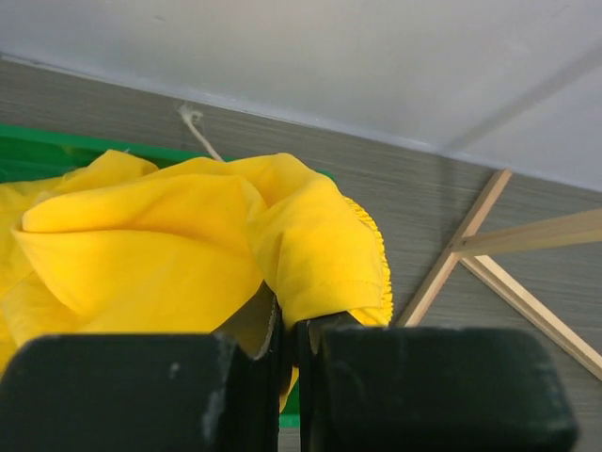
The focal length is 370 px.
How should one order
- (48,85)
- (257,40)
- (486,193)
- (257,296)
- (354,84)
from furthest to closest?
(486,193) > (48,85) > (354,84) > (257,40) > (257,296)

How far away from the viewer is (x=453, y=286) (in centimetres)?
46.4

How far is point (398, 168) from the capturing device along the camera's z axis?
1.581 feet

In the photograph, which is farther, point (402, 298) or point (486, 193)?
point (486, 193)

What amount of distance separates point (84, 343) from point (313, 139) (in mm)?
446

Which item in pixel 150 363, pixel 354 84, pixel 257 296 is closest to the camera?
pixel 150 363

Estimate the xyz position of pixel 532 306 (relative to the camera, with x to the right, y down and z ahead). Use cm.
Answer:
(27.7, 9.4, 43.8)

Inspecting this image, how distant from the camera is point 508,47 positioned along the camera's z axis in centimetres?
30.3

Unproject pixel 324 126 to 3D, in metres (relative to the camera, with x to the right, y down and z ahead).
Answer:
(0.029, -0.128, 0.468)

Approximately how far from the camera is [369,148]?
0.479 metres

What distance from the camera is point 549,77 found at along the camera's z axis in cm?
33.1

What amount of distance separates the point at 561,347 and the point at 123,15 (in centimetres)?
62.4

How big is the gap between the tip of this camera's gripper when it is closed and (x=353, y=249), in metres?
0.046

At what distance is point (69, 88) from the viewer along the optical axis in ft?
1.345

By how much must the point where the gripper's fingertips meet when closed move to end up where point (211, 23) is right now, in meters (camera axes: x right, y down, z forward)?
(-0.076, -0.198, 0.171)

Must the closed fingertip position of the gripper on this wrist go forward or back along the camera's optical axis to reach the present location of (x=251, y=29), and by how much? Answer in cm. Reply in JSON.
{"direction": "forward", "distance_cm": 17.3}

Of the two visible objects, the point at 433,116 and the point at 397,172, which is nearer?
the point at 433,116

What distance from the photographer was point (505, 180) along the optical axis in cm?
48.7

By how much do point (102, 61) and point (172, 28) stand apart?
0.391ft

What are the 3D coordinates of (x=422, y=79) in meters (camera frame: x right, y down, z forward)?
(0.118, -0.144, 0.357)

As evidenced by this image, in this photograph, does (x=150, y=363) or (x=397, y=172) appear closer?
(x=150, y=363)

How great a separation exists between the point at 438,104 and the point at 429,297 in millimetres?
216

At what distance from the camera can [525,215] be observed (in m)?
0.511

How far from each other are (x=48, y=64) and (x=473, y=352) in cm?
52.6

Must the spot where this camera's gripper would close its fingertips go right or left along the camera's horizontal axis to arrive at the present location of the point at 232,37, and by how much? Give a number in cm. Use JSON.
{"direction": "left", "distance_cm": 6.0}

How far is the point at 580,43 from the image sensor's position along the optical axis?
0.290 metres

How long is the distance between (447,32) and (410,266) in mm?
261
